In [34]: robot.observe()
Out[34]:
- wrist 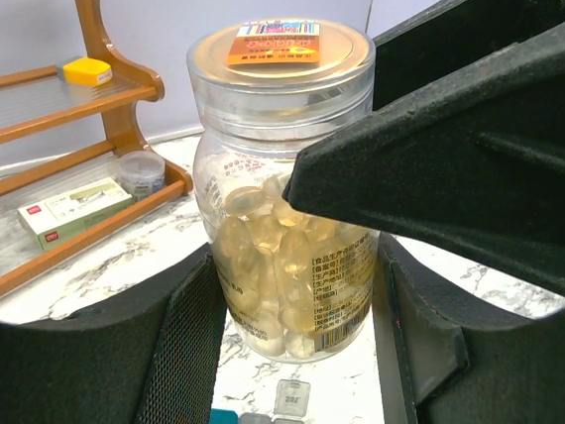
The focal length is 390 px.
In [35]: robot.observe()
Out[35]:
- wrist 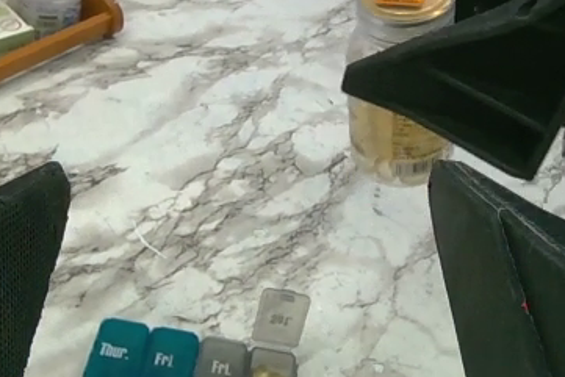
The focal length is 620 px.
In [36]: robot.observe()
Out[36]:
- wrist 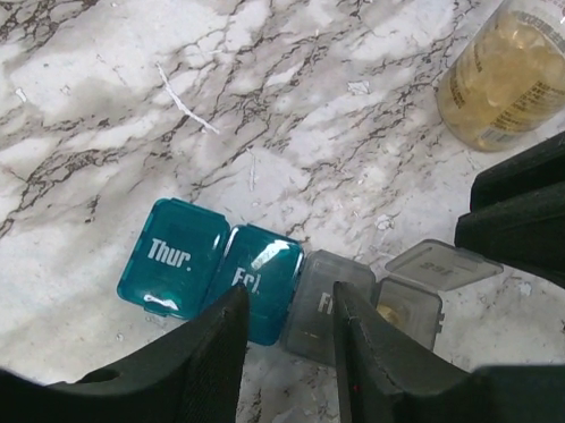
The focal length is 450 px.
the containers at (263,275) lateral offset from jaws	left: 10 mm
